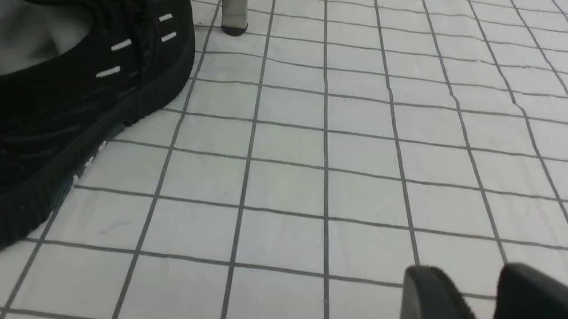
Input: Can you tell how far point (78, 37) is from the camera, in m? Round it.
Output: ~0.33m
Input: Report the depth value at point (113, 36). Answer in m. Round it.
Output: ~0.33m
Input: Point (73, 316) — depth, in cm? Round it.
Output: ~25cm
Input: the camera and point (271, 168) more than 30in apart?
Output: no
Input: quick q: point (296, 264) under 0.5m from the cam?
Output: yes
